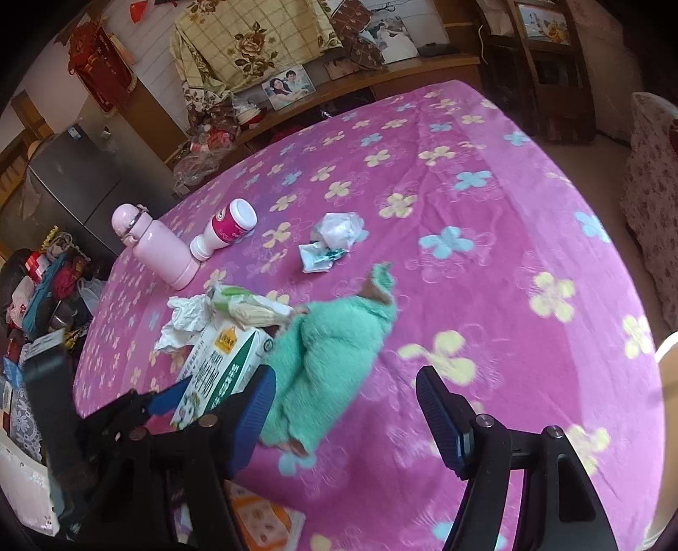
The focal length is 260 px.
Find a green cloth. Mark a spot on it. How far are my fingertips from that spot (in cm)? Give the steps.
Where the fingertips would meet: at (345, 370), depth ≈ 12.9 cm
Green cloth: at (323, 356), depth ≈ 14.1 cm
Ahead = object depth − fingertip depth = 14.1 − 12.9 = 1.2 cm
Right of the fingertips ≈ -1.2 cm
Down from the fingertips ≈ -0.5 cm
Straight-line distance = √(ahead² + right² + down²) = √(1.2² + (-1.2)² + (-0.5)²) = 1.8 cm
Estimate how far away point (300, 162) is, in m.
0.410
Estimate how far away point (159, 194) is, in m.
1.698
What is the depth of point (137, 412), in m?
0.144
